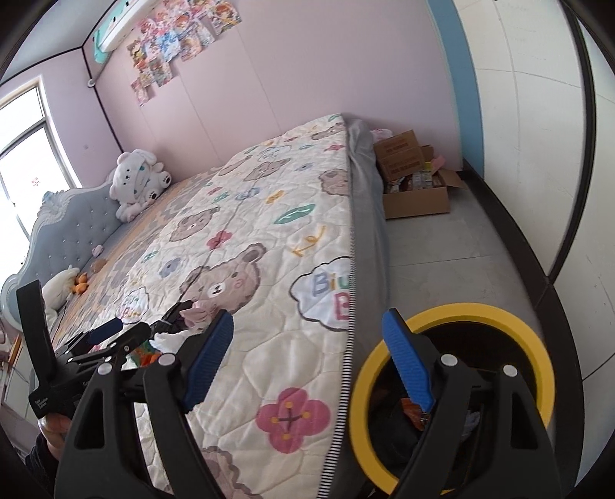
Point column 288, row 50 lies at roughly 109.9 cm from the camera.
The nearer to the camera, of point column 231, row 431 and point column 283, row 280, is point column 231, row 431.
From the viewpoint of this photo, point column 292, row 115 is 142.3 cm away.
